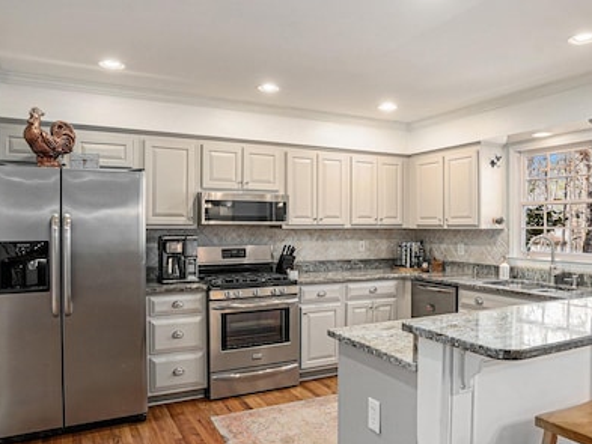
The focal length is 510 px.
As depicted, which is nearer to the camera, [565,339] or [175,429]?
[565,339]

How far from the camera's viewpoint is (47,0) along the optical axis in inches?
107

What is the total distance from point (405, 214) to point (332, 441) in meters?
2.81

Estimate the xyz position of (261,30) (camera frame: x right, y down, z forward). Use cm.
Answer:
(-19, -109, 297)

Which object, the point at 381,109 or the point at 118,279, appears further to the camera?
the point at 381,109

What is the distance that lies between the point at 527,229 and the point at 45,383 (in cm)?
404

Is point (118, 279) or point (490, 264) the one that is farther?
point (490, 264)

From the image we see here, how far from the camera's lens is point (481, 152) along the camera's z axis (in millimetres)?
4568

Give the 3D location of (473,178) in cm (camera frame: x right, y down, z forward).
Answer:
(165, -40, 462)

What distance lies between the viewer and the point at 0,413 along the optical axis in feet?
11.4

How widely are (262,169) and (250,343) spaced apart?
157 centimetres

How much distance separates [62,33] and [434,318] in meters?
2.67

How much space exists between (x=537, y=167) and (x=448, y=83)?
1320 millimetres

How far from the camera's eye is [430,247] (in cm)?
564

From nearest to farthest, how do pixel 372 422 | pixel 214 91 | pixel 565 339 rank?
pixel 565 339, pixel 372 422, pixel 214 91

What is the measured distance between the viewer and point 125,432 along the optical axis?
143 inches

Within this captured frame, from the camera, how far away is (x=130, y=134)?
172 inches

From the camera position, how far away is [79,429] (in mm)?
3697

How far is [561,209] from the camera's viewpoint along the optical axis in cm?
427

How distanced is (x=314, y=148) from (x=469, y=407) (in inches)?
142

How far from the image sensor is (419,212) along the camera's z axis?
530 centimetres

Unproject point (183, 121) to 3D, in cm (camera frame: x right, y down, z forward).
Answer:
(-94, -85, 449)

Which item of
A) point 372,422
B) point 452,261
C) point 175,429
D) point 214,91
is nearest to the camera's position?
point 372,422
